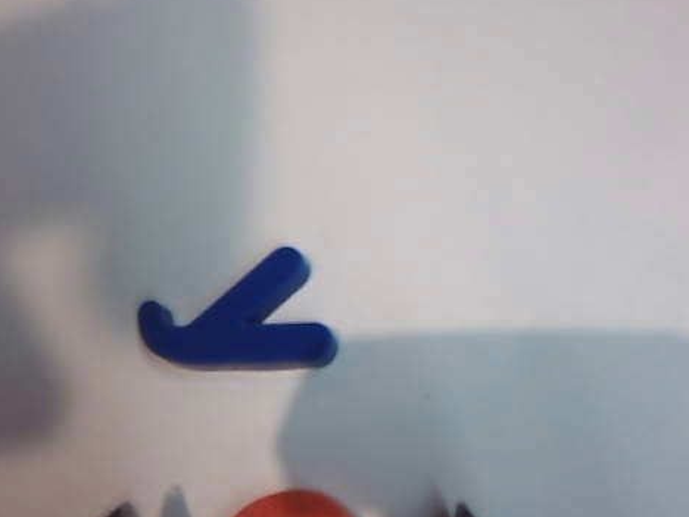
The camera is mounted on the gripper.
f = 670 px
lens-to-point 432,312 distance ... 0.123 metres.
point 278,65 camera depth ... 0.148 metres.
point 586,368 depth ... 0.115 metres.
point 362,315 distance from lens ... 0.125 metres.
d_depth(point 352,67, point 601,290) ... 0.025 metres.
